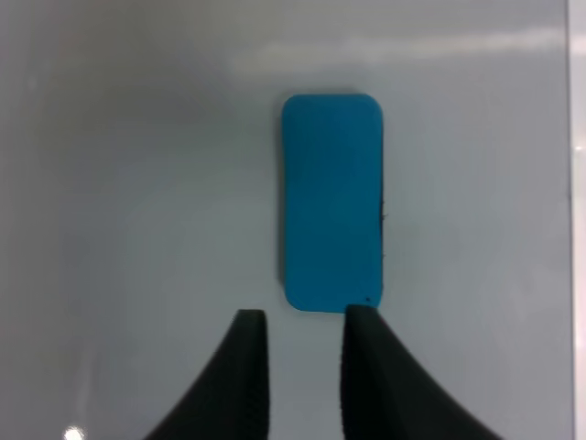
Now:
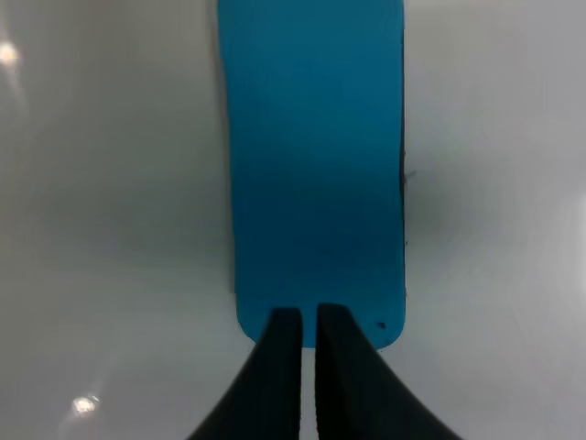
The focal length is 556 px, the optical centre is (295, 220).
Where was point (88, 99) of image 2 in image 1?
[203, 168]
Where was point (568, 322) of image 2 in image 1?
[468, 317]
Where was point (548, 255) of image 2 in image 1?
[458, 278]
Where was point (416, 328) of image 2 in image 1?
[383, 316]
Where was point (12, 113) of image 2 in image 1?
[156, 172]
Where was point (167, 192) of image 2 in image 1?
[243, 226]
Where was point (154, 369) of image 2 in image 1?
[224, 332]
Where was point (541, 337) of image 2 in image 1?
[453, 325]
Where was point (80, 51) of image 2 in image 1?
[201, 141]
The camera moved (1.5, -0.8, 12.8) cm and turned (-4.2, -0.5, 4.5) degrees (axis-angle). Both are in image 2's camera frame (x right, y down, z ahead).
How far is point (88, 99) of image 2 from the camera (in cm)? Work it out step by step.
Match in image 1: (203, 168)
Lens distortion: small
Without the rotation = (203, 168) rotated by (4.2, 0.5, -4.5) degrees = (202, 134)
Parallax in x = 202 - 88 = 114 px
Pixels from centre = 202 - 295 = -93 px
Depth = (focal length · move right - pixels from centre · move ahead) / parallax = (556 · 1.5 - (-93) · 12.8) / 114 = (834 - (-1190.4)) / 114 = 2024.4 / 114 = 17.8 cm
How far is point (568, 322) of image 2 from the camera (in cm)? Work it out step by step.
Match in image 1: (468, 317)
Lens distortion: small
Without the rotation = (468, 317) rotated by (4.2, 0.5, -4.5) degrees = (477, 262)
Parallax in x = 477 - 568 = -91 px
Pixels from centre = 477 - 295 = 182 px
Depth = (focal length · move right - pixels from centre · move ahead) / parallax = (556 · 1.5 - 182 · 12.8) / (-91) = (834 - 2329.6) / (-91) = -1495.6 / (-91) = 16.4 cm
